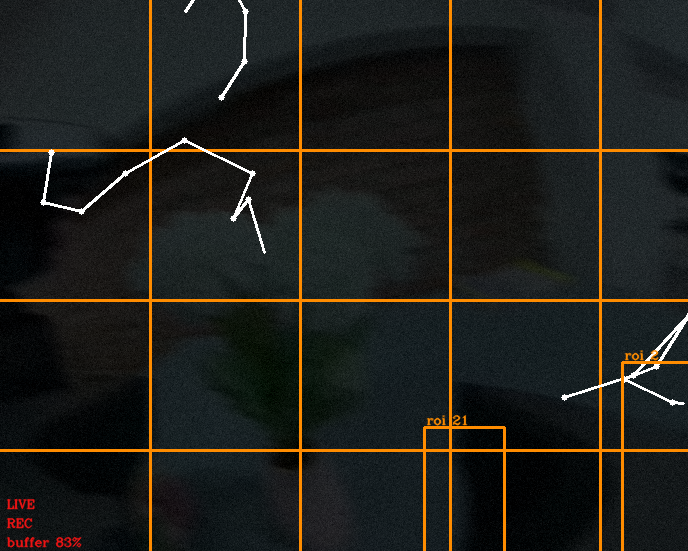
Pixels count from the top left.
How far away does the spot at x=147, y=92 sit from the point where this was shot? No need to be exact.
It's roughly 42 cm from the lens.
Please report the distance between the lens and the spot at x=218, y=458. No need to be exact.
I'd say 26 cm.
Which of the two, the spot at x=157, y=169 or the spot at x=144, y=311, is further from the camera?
The more distant is the spot at x=144, y=311.
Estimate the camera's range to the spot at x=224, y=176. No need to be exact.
61 cm, roughly.
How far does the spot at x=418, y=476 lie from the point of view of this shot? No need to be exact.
21 cm from the camera.
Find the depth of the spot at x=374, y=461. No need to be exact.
I'd say 24 cm.
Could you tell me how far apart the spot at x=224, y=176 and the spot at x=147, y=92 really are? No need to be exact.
Roughly 33 cm in a straight line.
